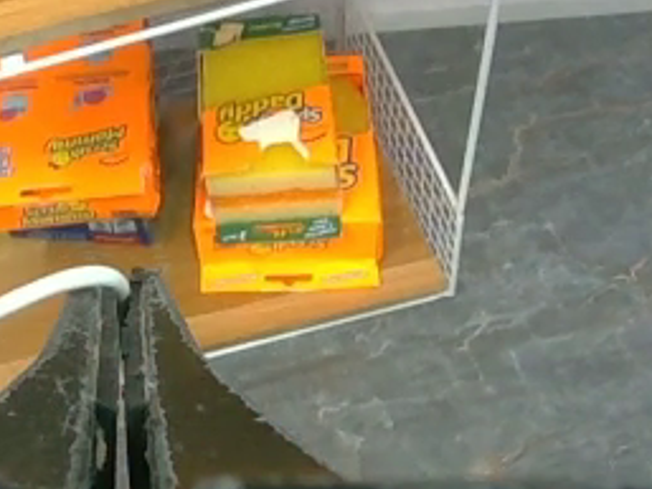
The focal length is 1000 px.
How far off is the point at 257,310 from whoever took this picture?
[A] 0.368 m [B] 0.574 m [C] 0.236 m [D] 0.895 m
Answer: [B] 0.574 m
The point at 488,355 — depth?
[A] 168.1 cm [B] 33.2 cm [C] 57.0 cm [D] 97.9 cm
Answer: [C] 57.0 cm
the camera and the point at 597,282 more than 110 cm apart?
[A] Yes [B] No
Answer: [B] No
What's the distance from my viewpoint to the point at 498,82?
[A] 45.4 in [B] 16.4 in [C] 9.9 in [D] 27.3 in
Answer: [D] 27.3 in
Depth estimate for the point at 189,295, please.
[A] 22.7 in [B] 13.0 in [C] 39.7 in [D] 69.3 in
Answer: [A] 22.7 in
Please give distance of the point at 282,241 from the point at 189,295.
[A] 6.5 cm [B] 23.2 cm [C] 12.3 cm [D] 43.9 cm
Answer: [A] 6.5 cm
